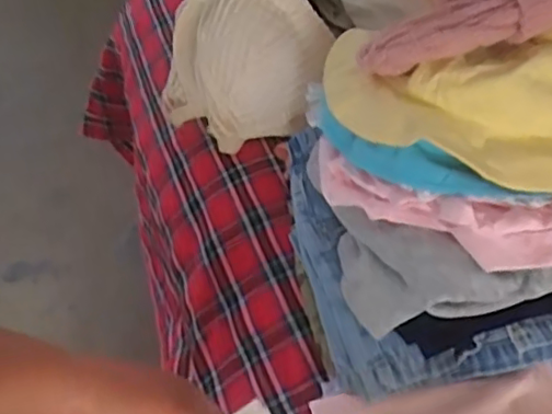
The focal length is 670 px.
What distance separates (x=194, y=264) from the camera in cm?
60.8

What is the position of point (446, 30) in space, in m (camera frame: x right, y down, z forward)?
(0.113, -0.118, 0.440)

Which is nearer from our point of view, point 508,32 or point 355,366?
point 508,32

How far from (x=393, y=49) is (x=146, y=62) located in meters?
0.40

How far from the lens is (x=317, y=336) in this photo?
1.762ft

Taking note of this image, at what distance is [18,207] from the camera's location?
3.830ft

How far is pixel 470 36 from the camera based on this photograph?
0.44 metres

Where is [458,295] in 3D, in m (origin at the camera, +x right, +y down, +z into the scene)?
(0.113, 0.053, 0.436)

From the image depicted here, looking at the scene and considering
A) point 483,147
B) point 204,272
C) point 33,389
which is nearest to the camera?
point 33,389

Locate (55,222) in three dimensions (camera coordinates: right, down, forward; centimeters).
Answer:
(-38.4, 2.6, 116.0)

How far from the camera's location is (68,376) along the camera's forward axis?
36.4 centimetres

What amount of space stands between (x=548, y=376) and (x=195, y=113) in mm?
364

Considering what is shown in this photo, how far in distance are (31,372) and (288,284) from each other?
256 millimetres

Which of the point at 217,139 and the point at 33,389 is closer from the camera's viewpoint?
the point at 33,389

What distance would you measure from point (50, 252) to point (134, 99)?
49.1 cm

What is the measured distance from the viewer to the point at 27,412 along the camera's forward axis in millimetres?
358

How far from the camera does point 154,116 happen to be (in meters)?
0.70

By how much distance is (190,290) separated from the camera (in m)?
0.60

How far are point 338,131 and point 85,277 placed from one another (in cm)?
75.1

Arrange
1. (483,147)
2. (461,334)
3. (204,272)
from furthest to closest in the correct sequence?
(204,272), (461,334), (483,147)

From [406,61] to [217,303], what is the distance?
266 millimetres

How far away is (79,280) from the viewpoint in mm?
1125

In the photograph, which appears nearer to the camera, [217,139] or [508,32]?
[508,32]
